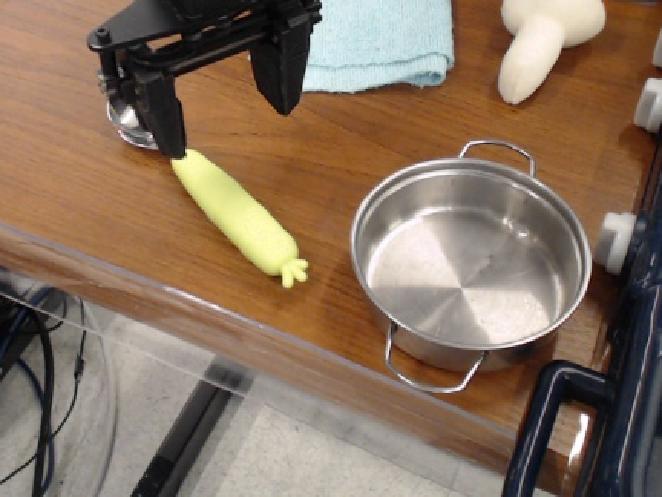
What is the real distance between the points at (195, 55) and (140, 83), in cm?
3.0
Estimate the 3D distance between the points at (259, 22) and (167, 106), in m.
0.053
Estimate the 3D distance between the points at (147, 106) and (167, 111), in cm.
1.0
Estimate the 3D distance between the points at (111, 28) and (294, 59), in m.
0.081
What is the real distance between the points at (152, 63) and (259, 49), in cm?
6.5
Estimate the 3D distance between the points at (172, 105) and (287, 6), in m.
0.064
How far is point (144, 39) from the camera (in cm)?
35.6
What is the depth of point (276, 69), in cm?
40.7
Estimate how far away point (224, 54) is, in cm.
38.7
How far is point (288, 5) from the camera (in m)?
0.390
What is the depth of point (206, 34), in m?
0.384
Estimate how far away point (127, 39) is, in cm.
35.3
